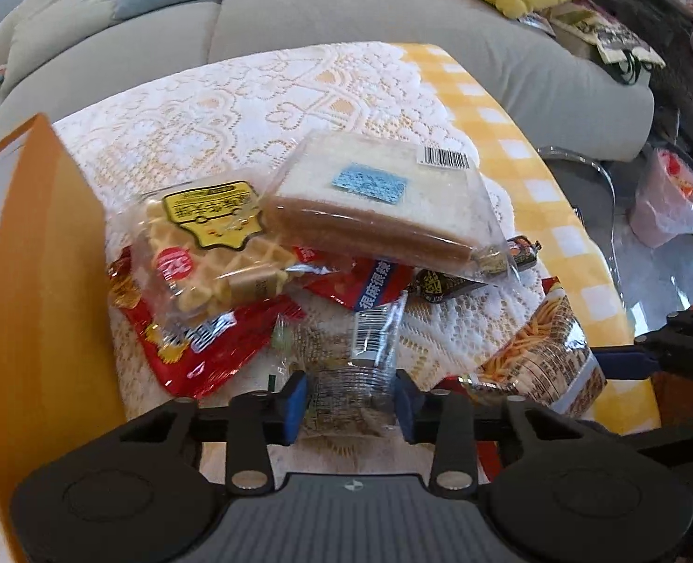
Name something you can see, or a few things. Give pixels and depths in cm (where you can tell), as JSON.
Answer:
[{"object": "bread bag", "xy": [379, 204], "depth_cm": 18.0}, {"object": "clear packet", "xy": [367, 353]}]

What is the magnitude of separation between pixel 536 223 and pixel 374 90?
21.6 centimetres

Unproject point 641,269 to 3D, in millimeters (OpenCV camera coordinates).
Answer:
(836, -46, 724)

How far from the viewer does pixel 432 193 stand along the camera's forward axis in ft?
0.635

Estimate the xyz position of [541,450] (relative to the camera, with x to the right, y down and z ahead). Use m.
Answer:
(0.043, 0.037, 0.061)

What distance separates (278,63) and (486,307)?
1.206 ft

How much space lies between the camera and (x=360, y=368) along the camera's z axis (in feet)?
0.454

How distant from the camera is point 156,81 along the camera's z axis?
1.189 ft

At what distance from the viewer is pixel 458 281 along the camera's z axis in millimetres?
201

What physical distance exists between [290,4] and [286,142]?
439mm

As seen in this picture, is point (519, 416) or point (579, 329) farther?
point (579, 329)

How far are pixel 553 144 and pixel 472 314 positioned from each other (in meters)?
0.629

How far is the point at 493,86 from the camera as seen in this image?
510mm

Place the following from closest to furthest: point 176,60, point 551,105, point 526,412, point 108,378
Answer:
point 526,412 → point 108,378 → point 176,60 → point 551,105

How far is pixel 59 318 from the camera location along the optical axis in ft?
0.449

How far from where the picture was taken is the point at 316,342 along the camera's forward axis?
15.6 centimetres

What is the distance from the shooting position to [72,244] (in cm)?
17.5

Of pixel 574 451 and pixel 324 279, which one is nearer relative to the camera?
pixel 574 451
